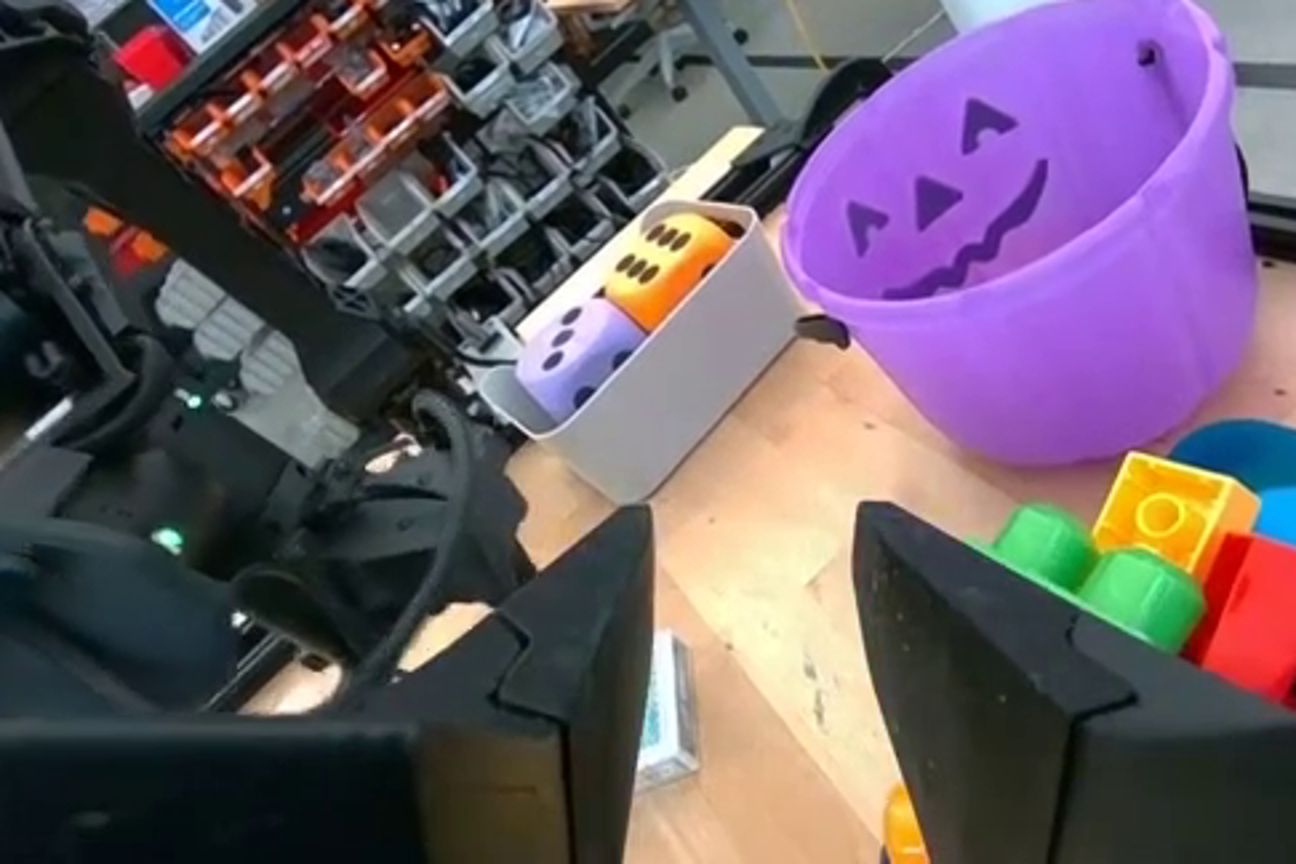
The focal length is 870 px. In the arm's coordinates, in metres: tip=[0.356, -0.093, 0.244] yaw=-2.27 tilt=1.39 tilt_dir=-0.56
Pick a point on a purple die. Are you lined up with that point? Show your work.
Purple die: pixel (572, 356)
Where the gripper would land if lowered straight down: below the image
Error right in the image ≈ -0.179 m
Error up in the image ≈ 0.380 m
Image right, in the arm's axes = (cos(yaw), sin(yaw)) = (cos(-2.27), sin(-2.27)) = (-0.644, -0.765)
Image up, in the arm's axes = (-sin(yaw), cos(yaw)) = (0.765, -0.644)
Move = error right * image right + error up * image up = -0.179 * (-0.644, -0.765) + 0.380 * (0.765, -0.644) = (0.406, -0.108) m
Target = tip + move = (0.356, -0.093) + (0.406, -0.108) = (0.762, -0.201) m
Length of the move = sqrt(0.406^2 + (-0.108)^2) = 0.420 m
Lined up (within 0.02 m)? 0.420 >= 0.02, so no
